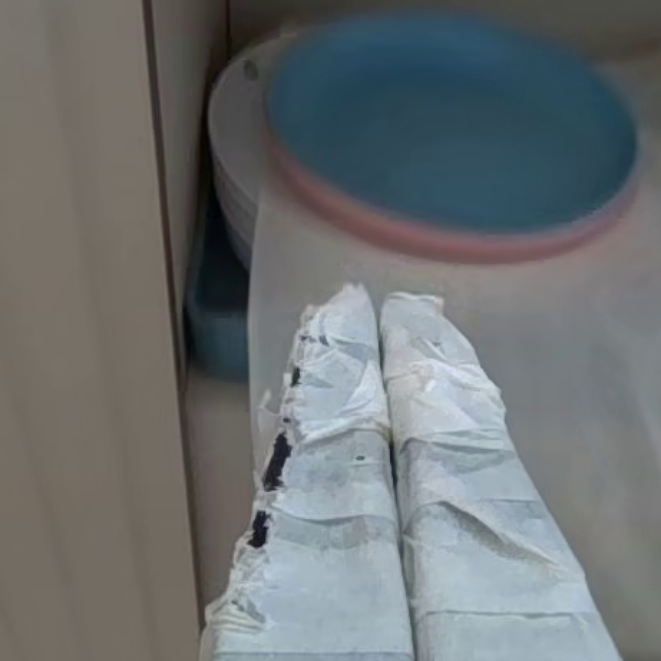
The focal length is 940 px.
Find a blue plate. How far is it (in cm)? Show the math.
Pixel: (440, 113)
Edges: (277, 70), (630, 179)
Apparent size = √((630 - 277)² + (179 - 70)²) = 369 px
Real size ≈ 18.9 cm
Depth = focal length × real size / apparent size = 940 × 18.9 / 369 = 48.1 cm
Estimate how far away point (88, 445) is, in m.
0.432
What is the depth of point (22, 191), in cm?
33.7
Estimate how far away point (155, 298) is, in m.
0.371
